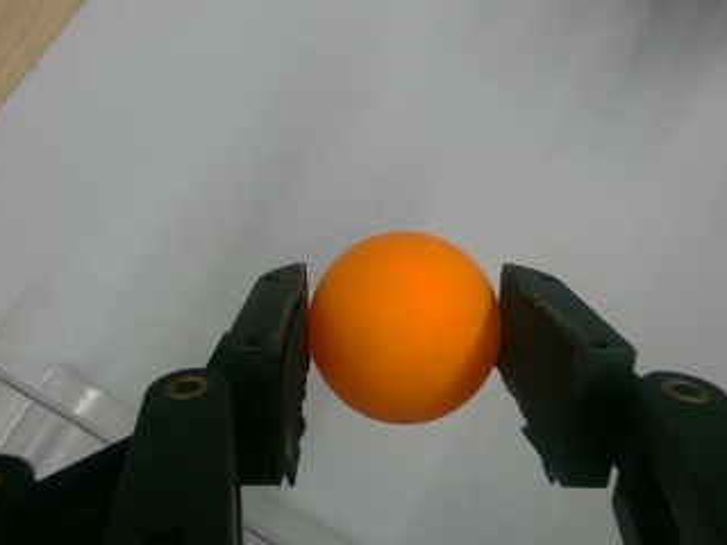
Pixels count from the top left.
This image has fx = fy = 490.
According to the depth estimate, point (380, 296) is 2.9 inches from the camera.
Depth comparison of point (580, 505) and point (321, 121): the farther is point (321, 121).
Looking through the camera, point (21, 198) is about 11.0 inches away.
